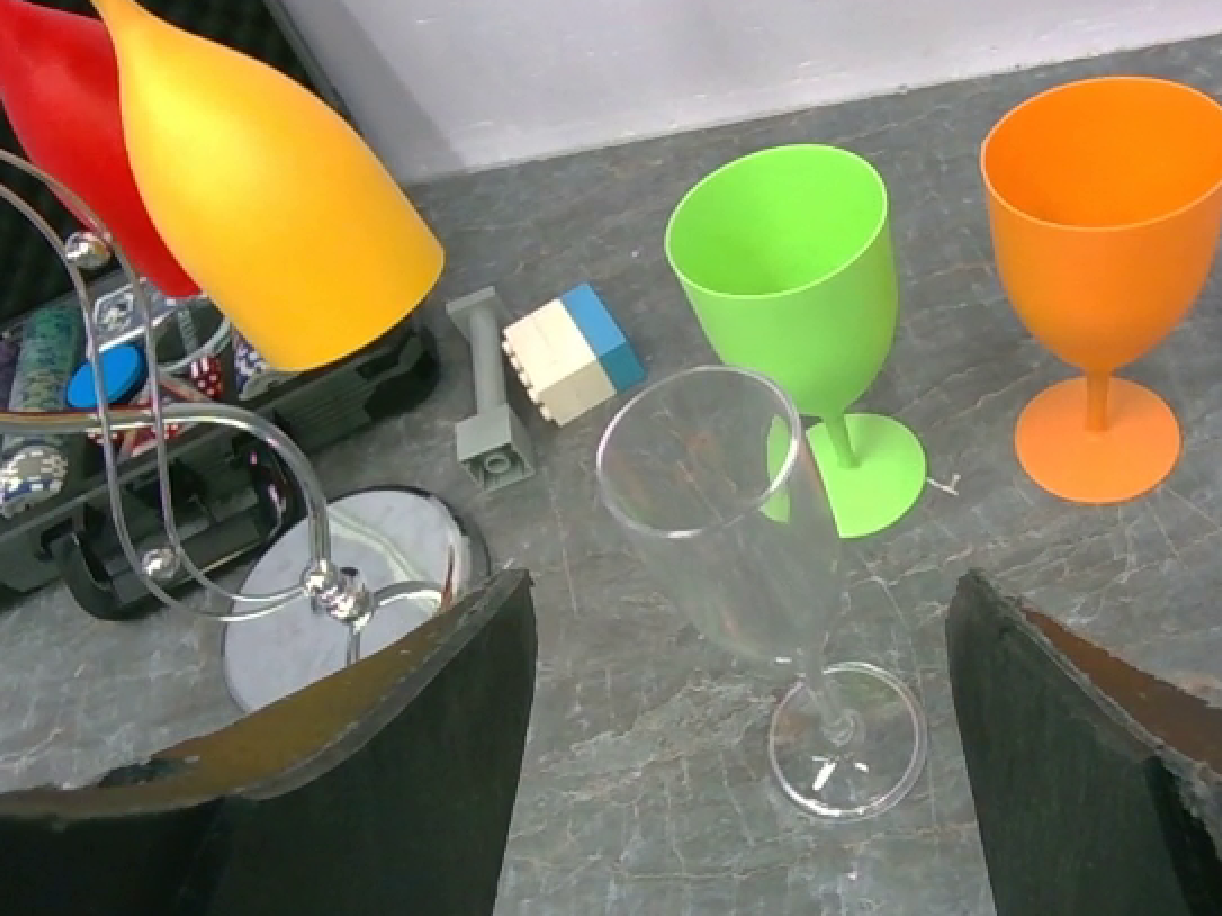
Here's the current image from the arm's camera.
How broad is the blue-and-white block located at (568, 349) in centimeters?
6.1
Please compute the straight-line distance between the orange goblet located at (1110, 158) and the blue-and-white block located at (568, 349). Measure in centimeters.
30.3
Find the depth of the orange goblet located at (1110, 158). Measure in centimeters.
36.6
